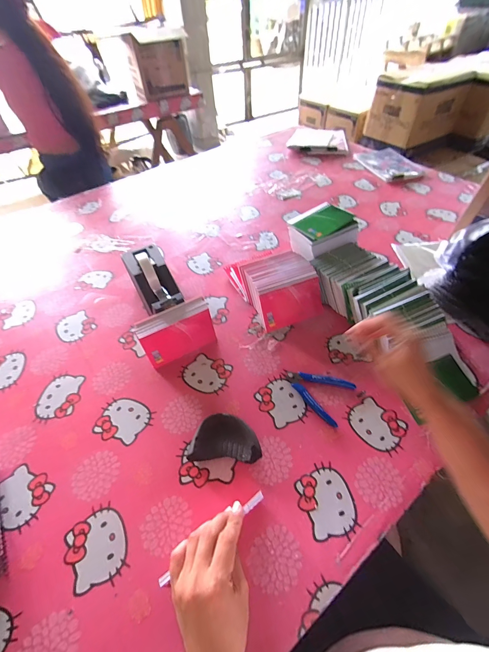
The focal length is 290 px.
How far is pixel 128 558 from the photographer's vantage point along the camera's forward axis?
0.364 meters

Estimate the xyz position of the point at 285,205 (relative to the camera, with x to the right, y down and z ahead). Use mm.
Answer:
(125, -372, 888)

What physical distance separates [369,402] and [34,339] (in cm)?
65.2

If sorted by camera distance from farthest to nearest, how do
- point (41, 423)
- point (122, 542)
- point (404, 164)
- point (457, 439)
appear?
point (404, 164) > point (41, 423) > point (122, 542) > point (457, 439)

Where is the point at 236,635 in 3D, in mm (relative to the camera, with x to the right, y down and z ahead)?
(-7, 270, 251)

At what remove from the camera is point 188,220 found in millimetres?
842

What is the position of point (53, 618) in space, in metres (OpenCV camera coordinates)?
(-0.220, 0.337, 0.332)

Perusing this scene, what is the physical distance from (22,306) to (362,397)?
0.737 m

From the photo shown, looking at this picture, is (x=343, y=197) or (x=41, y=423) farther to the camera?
(x=343, y=197)

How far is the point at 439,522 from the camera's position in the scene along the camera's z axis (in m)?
0.976

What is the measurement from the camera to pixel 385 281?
558 millimetres

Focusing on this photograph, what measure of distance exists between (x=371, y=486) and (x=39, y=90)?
1.858m

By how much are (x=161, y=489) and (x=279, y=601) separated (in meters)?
0.197

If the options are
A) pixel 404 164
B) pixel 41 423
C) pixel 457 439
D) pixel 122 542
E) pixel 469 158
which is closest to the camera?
pixel 457 439

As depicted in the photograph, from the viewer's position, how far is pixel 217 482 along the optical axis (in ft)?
1.359

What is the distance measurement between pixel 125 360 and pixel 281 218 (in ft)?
1.897

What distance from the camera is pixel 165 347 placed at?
522mm

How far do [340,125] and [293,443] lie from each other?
2332 millimetres

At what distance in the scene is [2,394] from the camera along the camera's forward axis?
514 millimetres

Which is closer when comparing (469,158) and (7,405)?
(7,405)

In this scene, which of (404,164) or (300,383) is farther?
(404,164)

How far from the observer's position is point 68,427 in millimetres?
473

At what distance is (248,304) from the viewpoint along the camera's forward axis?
0.626m
